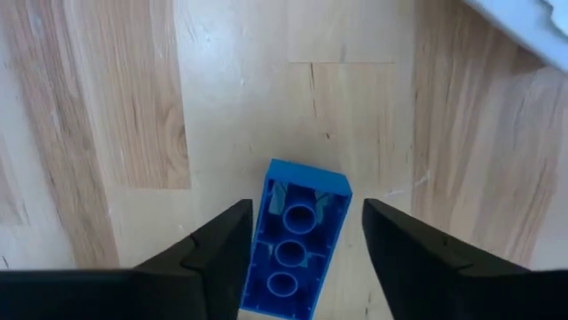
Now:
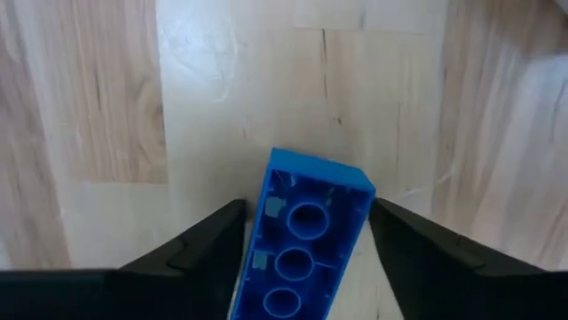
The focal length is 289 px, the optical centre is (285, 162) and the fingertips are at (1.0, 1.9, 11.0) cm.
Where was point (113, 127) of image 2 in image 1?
[147, 145]
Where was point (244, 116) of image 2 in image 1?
[249, 134]
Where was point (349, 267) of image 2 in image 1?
[335, 256]
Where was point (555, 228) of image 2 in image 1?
[526, 221]
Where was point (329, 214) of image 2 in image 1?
[317, 213]
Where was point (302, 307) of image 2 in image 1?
[298, 288]
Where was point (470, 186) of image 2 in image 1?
[445, 187]
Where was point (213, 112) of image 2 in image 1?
[224, 131]
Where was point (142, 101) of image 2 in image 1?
[169, 124]
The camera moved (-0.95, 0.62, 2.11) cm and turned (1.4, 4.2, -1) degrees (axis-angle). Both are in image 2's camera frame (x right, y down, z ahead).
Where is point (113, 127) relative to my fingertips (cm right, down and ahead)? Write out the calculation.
Same point in image 1: (147, 145)
Lens distortion: small
Corrected for the turn = (147, 145) rotated by (-1.4, -4.2, 1) degrees = (120, 149)
Shift in y = 149 - 127 = 22 px
Pixels from centre = 149 - 162 = -13 px
Depth = (focal length * move down - pixels from centre * move ahead) / shift = (289 * 0.62 - (-13) * 2.11) / 22 = (179.18 - (-27.43)) / 22 = 206.61 / 22 = 9.4 cm
Right of the camera = (x - centre x) * depth / focal length = (113 - 285) * 9.4 / 289 = -5.6 cm
Down from the camera = (y - centre y) * depth / focal length = (127 - 162) * 9.4 / 289 = -1.1 cm
Offset = (right, down, depth) - fingertips = (-5.6, -1.1, 9.4) - (1.0, 1.9, 11.0) = (-6.6, -3.0, -1.6) cm
Between the fingers? no
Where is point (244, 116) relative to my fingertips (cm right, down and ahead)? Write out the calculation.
Same point in image 1: (249, 134)
Lens distortion: small
Corrected for the turn = (249, 134) rotated by (-1.4, -4.2, 1) degrees = (228, 140)
Shift in y = 140 - 116 = 24 px
Pixels from centre = 140 - 162 = -22 px
Depth = (focal length * move down - pixels from centre * move ahead) / shift = (289 * 0.62 - (-22) * 2.11) / 24 = (179.18 - (-46.42)) / 24 = 225.6 / 24 = 9.4 cm
Right of the camera = (x - centre x) * depth / focal length = (244 - 285) * 9.4 / 289 = -1.3 cm
Down from the camera = (y - centre y) * depth / focal length = (116 - 162) * 9.4 / 289 = -1.5 cm
Offset = (right, down, depth) - fingertips = (-1.3, -1.5, 9.4) - (1.0, 1.9, 11.0) = (-2.3, -3.4, -1.6) cm
Between the fingers? no
